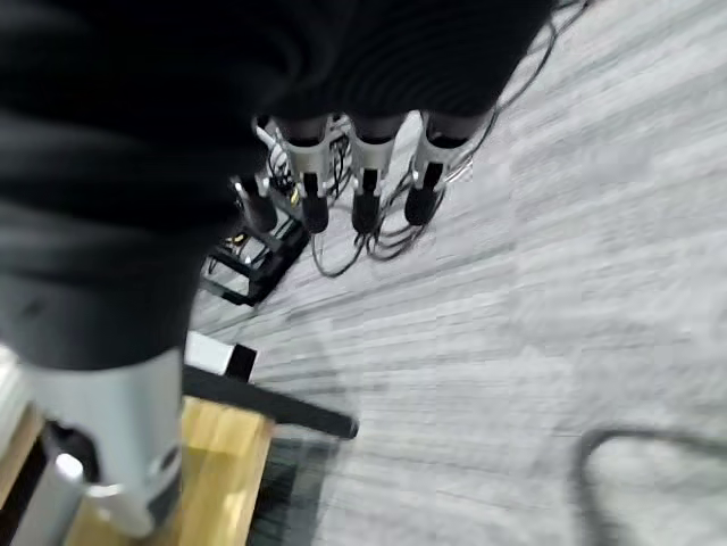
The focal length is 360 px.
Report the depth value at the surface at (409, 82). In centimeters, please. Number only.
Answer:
6.9
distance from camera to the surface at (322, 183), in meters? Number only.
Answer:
0.162
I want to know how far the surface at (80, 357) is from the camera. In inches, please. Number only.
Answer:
2.2
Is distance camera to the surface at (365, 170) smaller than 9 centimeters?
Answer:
no
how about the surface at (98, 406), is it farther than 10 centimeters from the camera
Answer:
no
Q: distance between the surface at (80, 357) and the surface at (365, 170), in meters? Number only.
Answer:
0.120
